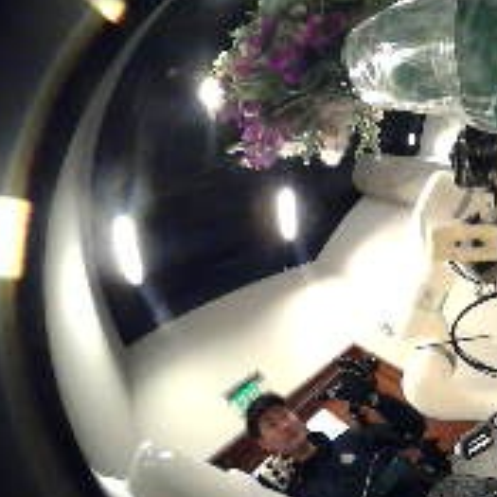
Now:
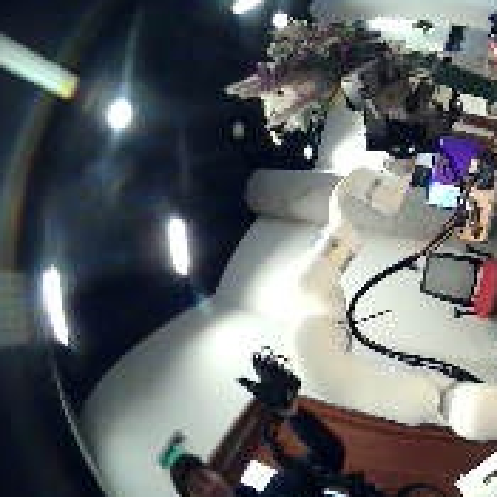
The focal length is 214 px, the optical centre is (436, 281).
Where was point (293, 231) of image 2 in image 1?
[394, 211]
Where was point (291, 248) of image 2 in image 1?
[391, 225]
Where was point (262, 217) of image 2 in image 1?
[368, 196]
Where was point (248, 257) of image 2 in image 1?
[352, 230]
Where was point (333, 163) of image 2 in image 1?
[435, 151]
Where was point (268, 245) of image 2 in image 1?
[371, 221]
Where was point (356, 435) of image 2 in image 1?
hidden
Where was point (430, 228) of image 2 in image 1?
out of view
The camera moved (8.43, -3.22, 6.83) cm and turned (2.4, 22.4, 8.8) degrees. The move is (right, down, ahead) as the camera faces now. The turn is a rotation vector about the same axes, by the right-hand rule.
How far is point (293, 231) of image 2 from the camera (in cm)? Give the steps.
Match in image 1: (394, 211)
Lens distortion: too large to triangulate
Depth ≈ 237.2 cm
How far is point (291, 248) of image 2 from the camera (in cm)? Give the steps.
Match in image 1: (391, 225)
Lens distortion: too large to triangulate
Depth ≈ 222.9 cm
